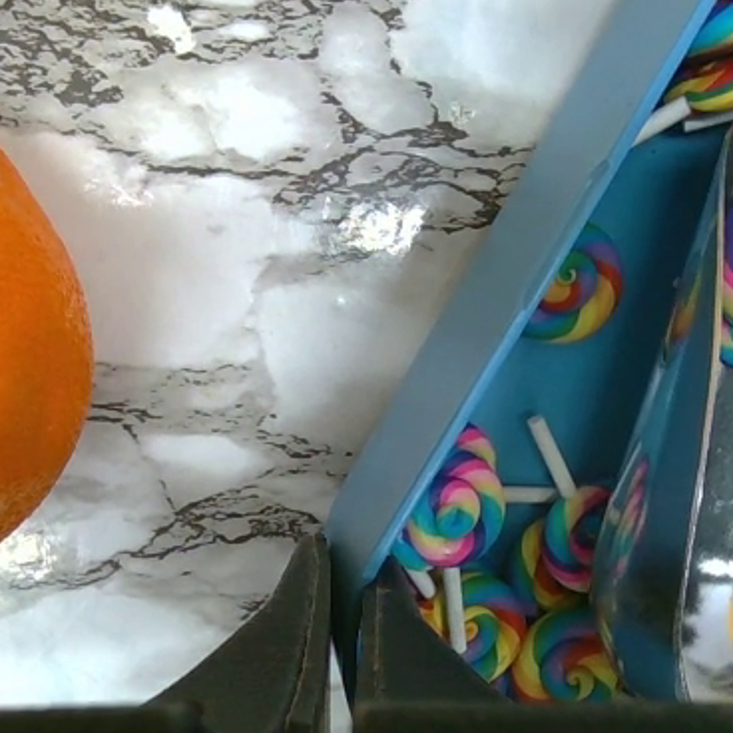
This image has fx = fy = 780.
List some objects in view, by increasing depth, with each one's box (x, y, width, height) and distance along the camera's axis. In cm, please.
1. rainbow lollipop: [390, 424, 116, 227]; 14.7 cm
2. rainbow lollipop: [524, 225, 99, 118]; 15.3 cm
3. rainbow lollipop: [512, 606, 109, 95]; 15.8 cm
4. rainbow lollipop: [420, 570, 108, 115]; 15.9 cm
5. rainbow lollipop: [542, 486, 68, 108]; 16.0 cm
6. rainbow lollipop: [508, 518, 74, 99]; 16.3 cm

